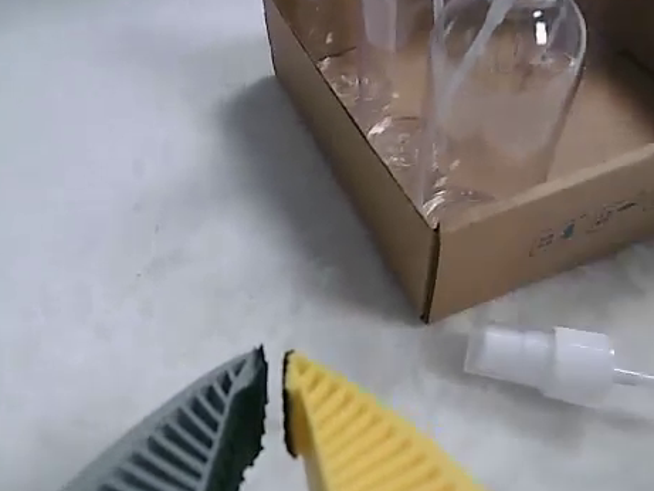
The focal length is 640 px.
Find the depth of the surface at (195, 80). 0.30 metres
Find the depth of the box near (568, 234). 0.21 metres
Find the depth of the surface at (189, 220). 0.25 metres
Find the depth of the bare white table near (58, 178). 0.27 metres
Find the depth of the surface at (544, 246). 0.21 metres
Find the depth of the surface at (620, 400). 0.20 metres
